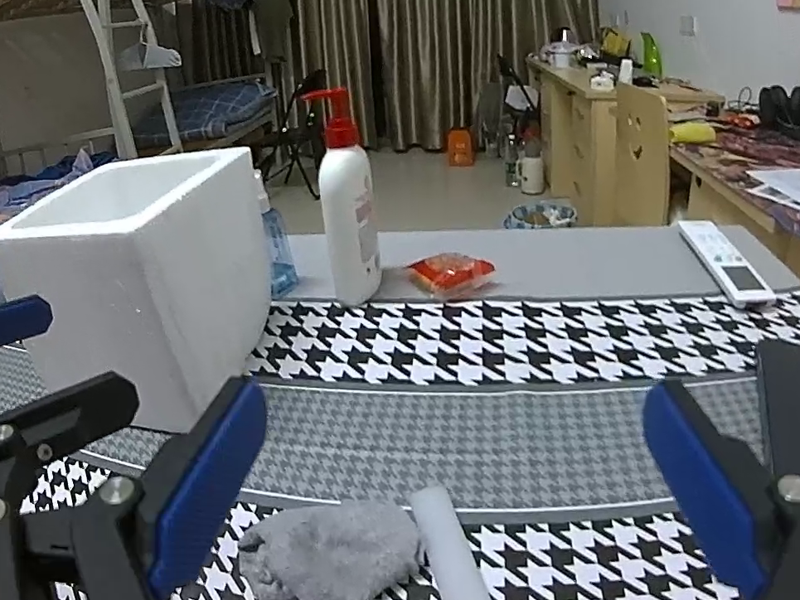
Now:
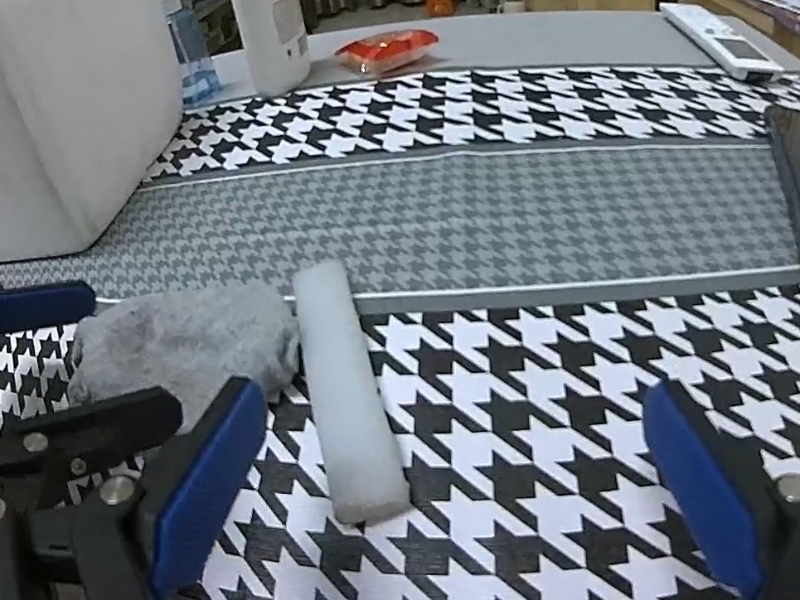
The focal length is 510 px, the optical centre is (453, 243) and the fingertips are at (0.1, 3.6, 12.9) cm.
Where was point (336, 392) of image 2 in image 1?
[453, 579]
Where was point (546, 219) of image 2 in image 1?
[586, 454]
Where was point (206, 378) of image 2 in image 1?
[361, 569]
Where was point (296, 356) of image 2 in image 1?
[423, 555]
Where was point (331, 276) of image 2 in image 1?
[440, 498]
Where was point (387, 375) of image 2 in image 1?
[484, 567]
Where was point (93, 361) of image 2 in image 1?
[282, 559]
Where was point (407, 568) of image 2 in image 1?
out of view
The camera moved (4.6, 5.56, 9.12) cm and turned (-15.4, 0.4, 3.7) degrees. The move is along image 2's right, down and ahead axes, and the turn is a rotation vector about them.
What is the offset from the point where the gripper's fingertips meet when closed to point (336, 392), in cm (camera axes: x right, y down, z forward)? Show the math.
In image 1: (453, 579)
Lens distortion: too large to triangulate
Depth: about 15.6 cm
Right of the camera: about -3.8 cm
Down from the camera: about 4.8 cm
From the fingertips = (right, down, depth) - fingertips = (-3.8, 4.8, 15.6) - (0.1, 3.6, 12.9) = (-3.9, 1.2, 2.7) cm
If I closed now, would that point be between the fingertips? no
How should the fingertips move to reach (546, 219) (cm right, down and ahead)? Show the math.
In image 1: (586, 454)
Lens distortion: too large to triangulate
Depth: about 22.9 cm
Right of the camera = (x - centre x) * depth / focal length = (546 - 453) * 22.9 / 510 = 4.2 cm
Down from the camera = (y - centre y) * depth / focal length = (219 - 243) * 22.9 / 510 = -1.1 cm
From the fingertips = (right, down, depth) - fingertips = (4.2, -1.1, 22.9) - (0.1, 3.6, 12.9) = (4.1, -4.7, 10.0) cm
If I closed now, would that point be between the fingertips? no
